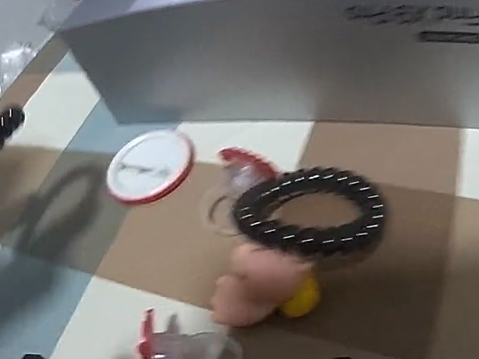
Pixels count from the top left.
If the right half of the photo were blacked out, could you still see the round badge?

yes

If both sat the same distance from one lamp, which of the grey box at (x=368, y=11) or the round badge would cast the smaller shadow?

the round badge

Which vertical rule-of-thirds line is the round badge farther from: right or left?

right

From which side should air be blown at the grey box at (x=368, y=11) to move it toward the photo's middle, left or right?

right

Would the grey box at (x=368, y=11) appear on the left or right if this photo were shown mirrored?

left

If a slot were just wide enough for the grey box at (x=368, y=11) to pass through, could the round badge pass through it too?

yes

